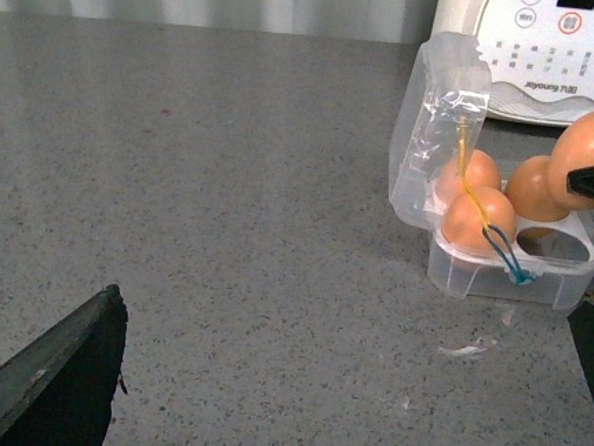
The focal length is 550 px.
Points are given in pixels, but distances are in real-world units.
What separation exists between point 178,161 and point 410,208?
0.689 ft

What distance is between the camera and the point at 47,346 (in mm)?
82

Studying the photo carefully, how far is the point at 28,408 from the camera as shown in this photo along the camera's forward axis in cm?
7.1

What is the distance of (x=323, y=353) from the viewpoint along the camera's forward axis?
0.294m

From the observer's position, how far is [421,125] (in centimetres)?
28.9

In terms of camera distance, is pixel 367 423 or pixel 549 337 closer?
pixel 367 423

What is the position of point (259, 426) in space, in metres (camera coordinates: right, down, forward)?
(-0.017, 0.093, 0.256)

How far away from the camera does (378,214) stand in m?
0.402

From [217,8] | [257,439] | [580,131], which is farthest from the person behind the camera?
[217,8]

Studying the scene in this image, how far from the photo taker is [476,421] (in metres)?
0.264

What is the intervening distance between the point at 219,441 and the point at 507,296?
18.7cm

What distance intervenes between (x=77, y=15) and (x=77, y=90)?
0.291 m

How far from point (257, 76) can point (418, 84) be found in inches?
14.12

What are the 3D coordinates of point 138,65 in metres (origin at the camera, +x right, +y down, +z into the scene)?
(-0.186, -0.185, 0.636)

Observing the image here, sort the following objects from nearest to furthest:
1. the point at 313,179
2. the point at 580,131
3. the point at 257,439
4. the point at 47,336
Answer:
the point at 47,336 < the point at 257,439 < the point at 580,131 < the point at 313,179

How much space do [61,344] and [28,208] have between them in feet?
1.131

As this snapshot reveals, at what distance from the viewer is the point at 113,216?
1.260ft

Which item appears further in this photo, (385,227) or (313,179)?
(313,179)

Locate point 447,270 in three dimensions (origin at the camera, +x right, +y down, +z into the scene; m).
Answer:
(0.090, 0.028, 0.329)

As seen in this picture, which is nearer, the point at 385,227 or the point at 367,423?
the point at 367,423

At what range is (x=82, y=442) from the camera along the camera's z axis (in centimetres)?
8.6

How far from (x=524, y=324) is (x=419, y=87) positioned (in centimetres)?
14.9

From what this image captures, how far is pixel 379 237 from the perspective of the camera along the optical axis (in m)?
0.379
